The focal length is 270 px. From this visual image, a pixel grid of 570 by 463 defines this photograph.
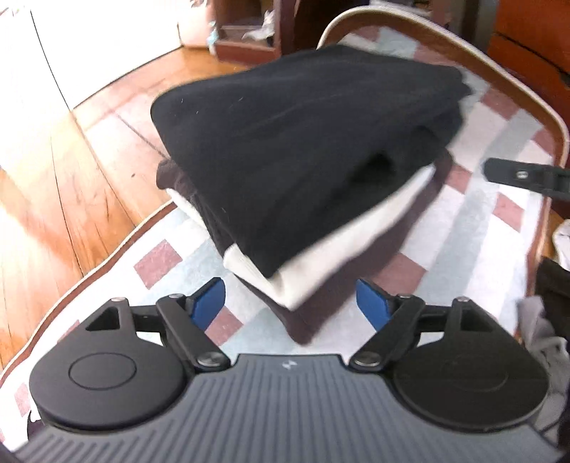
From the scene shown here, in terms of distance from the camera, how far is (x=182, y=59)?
1036 mm

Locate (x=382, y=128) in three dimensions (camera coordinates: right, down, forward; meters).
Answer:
(0.070, -0.076, 0.184)

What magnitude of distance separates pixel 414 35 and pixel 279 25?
0.317m

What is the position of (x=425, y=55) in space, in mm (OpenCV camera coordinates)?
(211, -268, 310)

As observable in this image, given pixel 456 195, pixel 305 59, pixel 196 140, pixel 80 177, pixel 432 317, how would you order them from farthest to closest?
1. pixel 80 177
2. pixel 456 195
3. pixel 305 59
4. pixel 196 140
5. pixel 432 317

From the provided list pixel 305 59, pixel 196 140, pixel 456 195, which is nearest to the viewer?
pixel 196 140

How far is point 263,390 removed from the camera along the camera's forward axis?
0.054 metres

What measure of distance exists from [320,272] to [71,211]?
673mm

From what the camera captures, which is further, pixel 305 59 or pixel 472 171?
pixel 472 171

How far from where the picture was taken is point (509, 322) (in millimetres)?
267

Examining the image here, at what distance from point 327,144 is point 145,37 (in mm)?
1439

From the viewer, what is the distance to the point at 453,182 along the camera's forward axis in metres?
0.410

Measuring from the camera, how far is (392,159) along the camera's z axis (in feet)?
0.614

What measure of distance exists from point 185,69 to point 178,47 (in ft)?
1.474

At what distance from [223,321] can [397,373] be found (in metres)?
0.296

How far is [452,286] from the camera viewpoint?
31.1cm

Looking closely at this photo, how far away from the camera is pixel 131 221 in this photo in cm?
48.6

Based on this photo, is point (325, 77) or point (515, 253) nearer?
point (325, 77)

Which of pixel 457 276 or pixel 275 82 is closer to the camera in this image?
pixel 275 82

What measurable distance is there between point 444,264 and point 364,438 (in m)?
0.355

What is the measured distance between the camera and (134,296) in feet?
1.094

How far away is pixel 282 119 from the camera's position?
0.638ft

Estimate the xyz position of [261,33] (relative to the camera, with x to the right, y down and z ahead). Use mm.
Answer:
(-104, -722, 795)
